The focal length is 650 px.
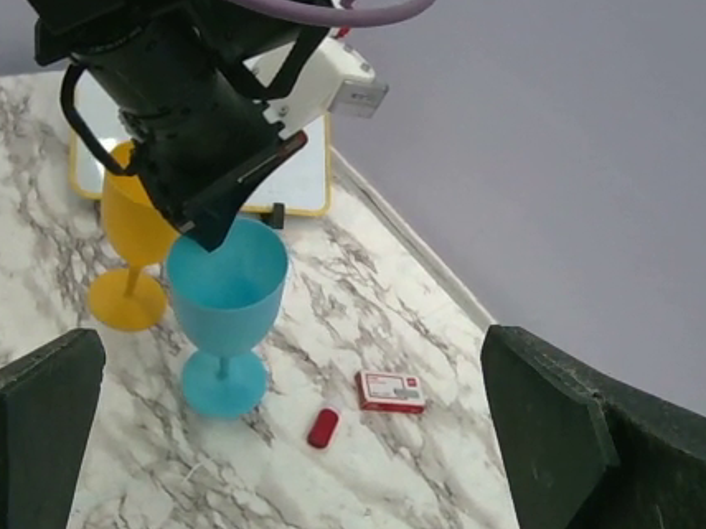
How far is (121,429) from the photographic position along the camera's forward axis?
53.2cm

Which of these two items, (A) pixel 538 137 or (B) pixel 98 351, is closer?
(B) pixel 98 351

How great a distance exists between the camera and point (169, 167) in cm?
37.3

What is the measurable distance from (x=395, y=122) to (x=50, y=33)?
61.2 cm

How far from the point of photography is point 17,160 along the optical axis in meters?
0.674

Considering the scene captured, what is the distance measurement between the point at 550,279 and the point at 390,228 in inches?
8.38

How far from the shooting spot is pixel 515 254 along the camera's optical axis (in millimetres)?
783

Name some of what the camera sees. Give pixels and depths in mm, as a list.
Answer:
- red-and-white box (393, 388): 662 mm

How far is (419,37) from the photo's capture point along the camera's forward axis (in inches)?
30.85

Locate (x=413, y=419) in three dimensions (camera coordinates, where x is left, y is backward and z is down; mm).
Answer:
(-60, -664, 157)

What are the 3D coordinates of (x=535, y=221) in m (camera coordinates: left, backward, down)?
(-0.208, -0.753, -0.049)

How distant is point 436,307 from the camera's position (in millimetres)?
790

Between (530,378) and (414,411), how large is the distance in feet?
1.842

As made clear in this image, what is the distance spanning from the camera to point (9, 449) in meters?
0.100

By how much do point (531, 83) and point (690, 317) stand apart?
291 mm

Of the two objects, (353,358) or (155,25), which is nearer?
(155,25)

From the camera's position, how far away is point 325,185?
2.582 ft

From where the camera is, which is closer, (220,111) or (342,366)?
(220,111)
